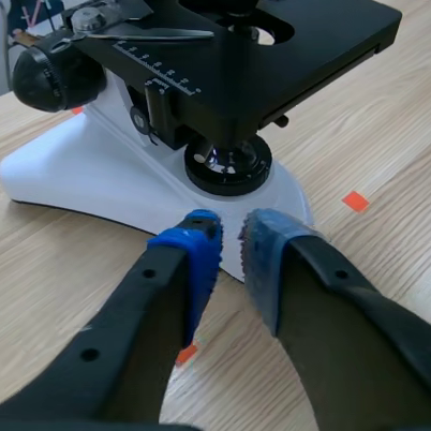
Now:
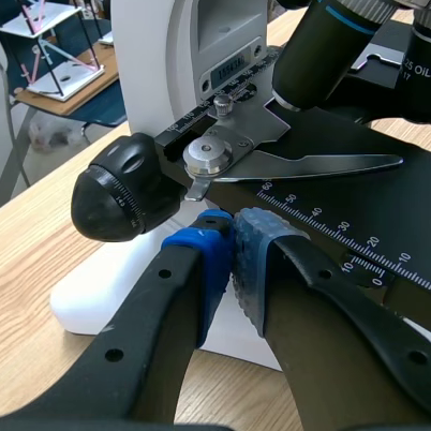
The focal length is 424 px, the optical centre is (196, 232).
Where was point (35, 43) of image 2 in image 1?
out of view
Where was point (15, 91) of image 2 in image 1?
[14, 32]
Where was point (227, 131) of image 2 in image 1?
[110, 12]
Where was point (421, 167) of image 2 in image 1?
[226, 40]
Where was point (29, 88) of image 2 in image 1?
[28, 31]
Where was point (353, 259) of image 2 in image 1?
[155, 82]
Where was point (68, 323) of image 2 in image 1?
[10, 189]
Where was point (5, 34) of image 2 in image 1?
out of view
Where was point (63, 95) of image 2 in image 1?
hidden
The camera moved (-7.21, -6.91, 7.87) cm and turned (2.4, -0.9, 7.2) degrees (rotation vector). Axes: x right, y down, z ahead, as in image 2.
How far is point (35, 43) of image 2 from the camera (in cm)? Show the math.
Same point in image 1: out of view, so can't triangulate
Estimated depth ≈ 109.7 cm
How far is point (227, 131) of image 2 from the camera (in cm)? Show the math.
Same point in image 1: (110, 12)
Lens distortion: small
With the camera's turn undone = (110, 12) rotated by (-2.4, 0.9, -7.2) degrees = (93, 46)
Disparity in x = 93 - 227 = -134 px
Pixels from centre = 93 - 196 = -103 px
Depth = (focal length × move right - pixels from centre × move ahead) / disparity = (424 × (-7.21) - (-103) × 7.87) / (-134) = (-3057.04 - (-810.61)) / (-134) = -2246.43 / (-134) = 16.8 cm
